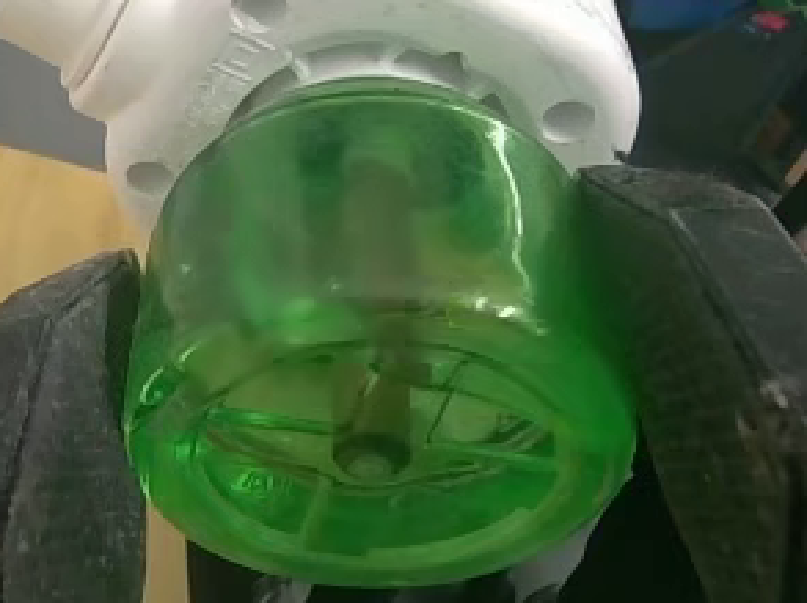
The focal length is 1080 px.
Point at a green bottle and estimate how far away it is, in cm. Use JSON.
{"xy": [378, 395], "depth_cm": 9.1}
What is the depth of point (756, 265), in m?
0.075
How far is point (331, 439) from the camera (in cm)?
9.6
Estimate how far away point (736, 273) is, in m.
0.074
